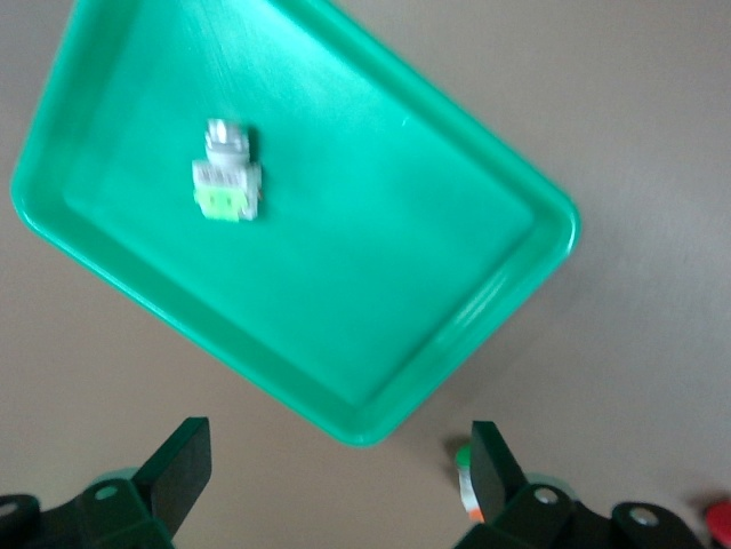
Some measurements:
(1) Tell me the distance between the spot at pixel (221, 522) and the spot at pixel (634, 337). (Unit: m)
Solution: About 0.424m
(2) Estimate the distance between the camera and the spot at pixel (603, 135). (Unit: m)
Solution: About 0.278m
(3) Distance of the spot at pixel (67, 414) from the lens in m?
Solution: About 0.420m
